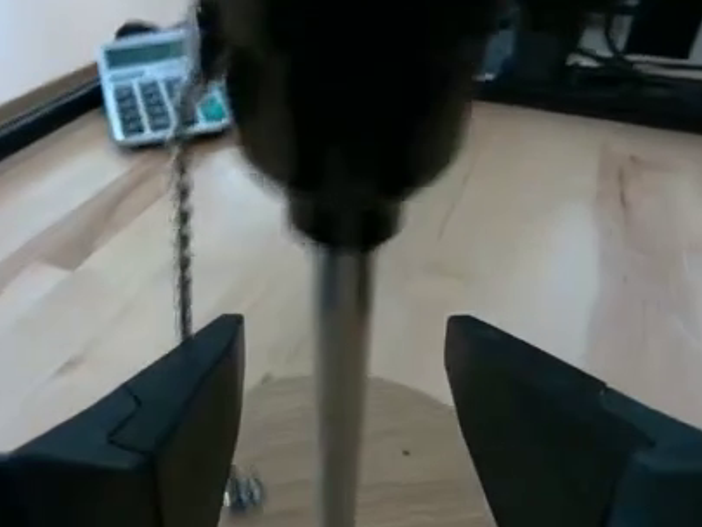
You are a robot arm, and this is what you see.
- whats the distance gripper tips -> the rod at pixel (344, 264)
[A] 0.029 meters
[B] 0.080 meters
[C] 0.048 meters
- A
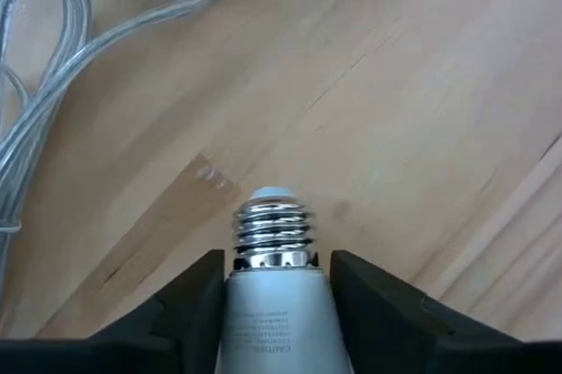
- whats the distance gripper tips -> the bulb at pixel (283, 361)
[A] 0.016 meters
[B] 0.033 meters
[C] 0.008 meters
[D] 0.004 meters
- B
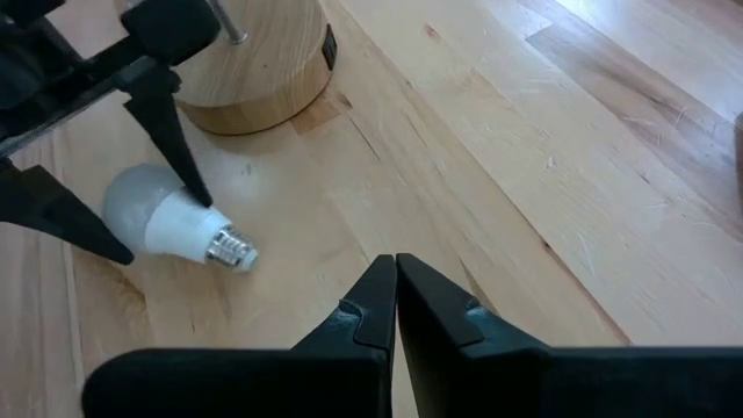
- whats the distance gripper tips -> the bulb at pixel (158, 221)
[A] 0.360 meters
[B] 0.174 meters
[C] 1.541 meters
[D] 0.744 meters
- B
